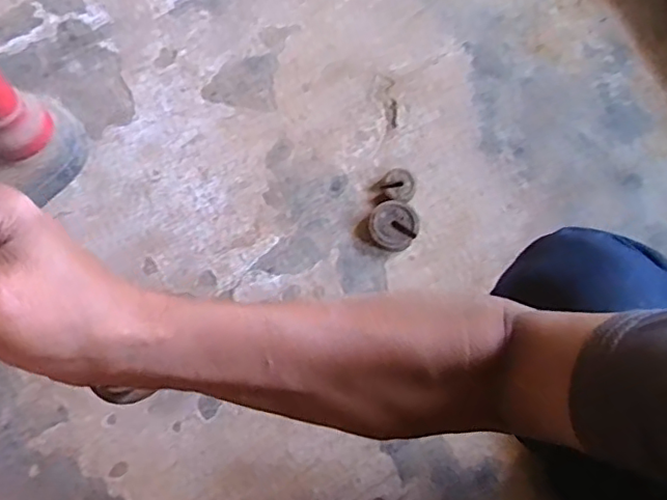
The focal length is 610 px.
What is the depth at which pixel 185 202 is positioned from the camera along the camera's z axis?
34.03 inches

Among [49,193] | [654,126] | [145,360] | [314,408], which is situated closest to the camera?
[145,360]

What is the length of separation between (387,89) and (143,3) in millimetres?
409

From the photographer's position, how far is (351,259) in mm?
830

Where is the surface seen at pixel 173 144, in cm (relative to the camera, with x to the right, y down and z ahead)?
(-23.3, -15.4, 89.6)

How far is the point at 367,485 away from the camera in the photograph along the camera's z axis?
73.1cm

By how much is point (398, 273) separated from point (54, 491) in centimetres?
51.0

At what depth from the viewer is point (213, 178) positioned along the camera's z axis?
878mm

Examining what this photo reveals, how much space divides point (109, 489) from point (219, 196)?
0.40 meters

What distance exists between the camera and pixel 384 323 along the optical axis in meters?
0.34

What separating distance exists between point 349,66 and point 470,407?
2.215 ft

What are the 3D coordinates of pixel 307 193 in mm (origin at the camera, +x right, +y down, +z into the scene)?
(-37, -80, 868)

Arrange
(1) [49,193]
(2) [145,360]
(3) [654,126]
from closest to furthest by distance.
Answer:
1. (2) [145,360]
2. (1) [49,193]
3. (3) [654,126]

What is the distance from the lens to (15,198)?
26.4 centimetres

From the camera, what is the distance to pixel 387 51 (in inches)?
36.69

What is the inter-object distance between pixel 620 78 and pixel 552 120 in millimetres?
120

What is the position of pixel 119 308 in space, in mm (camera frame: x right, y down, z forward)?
(-96, 26, 274)

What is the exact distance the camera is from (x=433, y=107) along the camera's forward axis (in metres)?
0.90

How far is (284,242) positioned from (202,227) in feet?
0.38

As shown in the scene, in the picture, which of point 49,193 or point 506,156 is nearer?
point 49,193

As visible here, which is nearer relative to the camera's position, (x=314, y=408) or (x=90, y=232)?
(x=314, y=408)

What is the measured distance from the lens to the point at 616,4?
0.93 m
